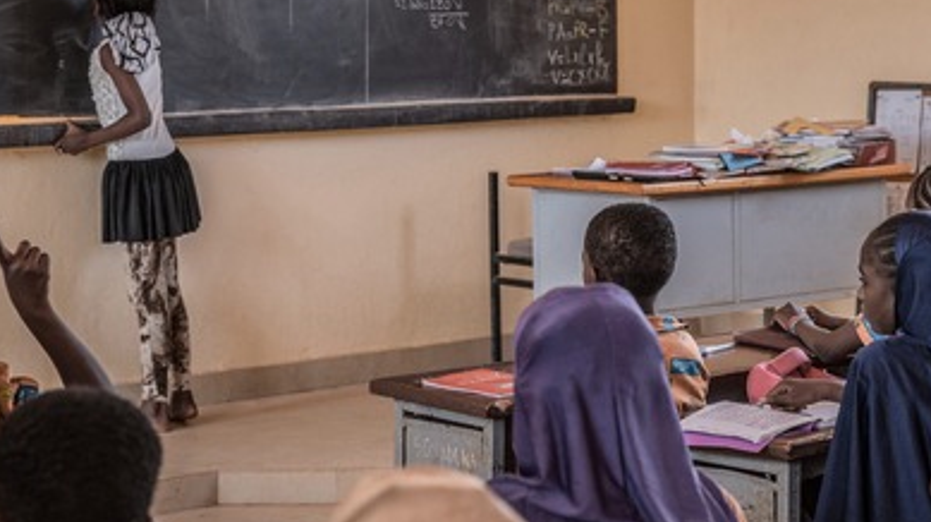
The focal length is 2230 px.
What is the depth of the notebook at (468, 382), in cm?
450.8
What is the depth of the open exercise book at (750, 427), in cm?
418.4
